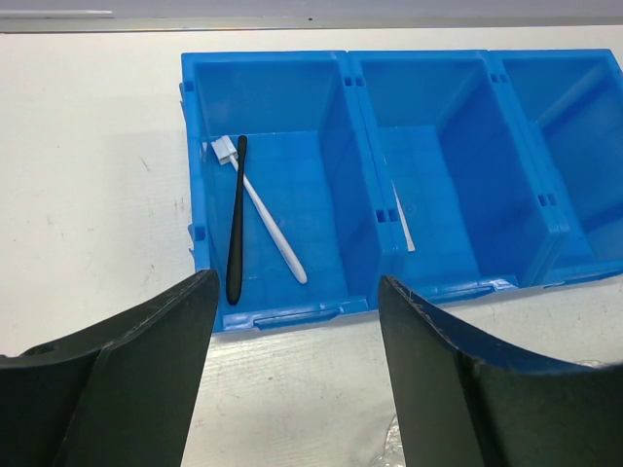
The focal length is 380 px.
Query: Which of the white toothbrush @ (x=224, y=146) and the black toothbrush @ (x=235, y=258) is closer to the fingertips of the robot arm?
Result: Checking the white toothbrush @ (x=224, y=146) against the black toothbrush @ (x=235, y=258), the one nearer my gripper is the black toothbrush.
